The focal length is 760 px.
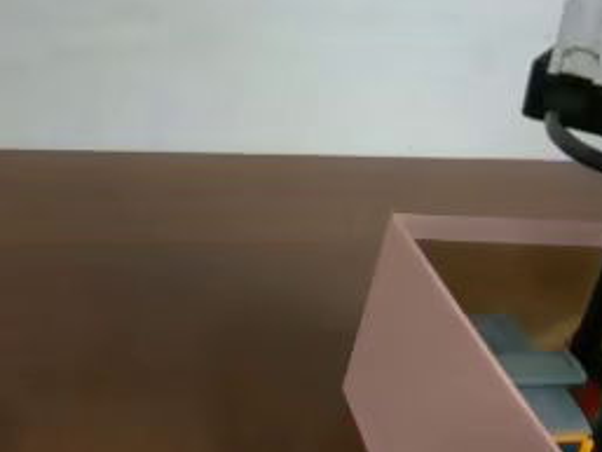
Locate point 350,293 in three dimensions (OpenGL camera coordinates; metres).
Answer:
(0.029, -0.043, -0.497)

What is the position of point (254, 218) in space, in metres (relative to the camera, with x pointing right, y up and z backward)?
(-0.036, 0.005, -0.564)

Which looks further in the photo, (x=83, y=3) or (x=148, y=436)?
(x=83, y=3)

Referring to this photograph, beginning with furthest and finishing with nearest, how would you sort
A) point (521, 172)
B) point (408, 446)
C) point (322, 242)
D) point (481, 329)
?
point (521, 172), point (322, 242), point (481, 329), point (408, 446)

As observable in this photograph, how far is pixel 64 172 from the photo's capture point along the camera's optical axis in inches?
22.66

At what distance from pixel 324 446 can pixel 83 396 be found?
11.9 centimetres

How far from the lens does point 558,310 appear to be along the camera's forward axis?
404 mm

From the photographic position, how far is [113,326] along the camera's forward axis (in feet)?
1.36

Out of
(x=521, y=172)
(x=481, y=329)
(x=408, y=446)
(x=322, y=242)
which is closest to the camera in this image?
(x=408, y=446)

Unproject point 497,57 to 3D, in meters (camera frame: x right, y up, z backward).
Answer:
(0.169, 0.148, -0.713)

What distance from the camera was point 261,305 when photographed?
463 mm

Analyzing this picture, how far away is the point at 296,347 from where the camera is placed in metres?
0.43

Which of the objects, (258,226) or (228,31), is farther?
(228,31)

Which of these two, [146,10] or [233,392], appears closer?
[233,392]

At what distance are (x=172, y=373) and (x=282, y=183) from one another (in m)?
0.27

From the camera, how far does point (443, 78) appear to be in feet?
2.31

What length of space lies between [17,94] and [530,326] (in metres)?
0.41

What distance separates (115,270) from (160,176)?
0.496ft

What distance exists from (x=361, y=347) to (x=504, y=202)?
32.8cm

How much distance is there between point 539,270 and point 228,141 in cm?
34.0

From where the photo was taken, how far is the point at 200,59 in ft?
2.04

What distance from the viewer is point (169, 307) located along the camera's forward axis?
0.44 m

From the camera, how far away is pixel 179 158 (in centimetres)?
64.2
